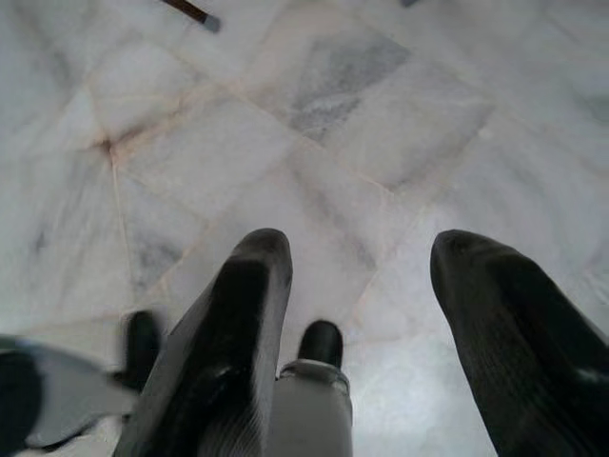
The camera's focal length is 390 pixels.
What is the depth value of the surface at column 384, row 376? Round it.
approx. 62cm
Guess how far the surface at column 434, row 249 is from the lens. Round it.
approx. 10cm
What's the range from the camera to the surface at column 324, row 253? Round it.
approx. 66cm
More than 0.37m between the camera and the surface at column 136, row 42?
yes
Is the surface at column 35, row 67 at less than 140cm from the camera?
yes
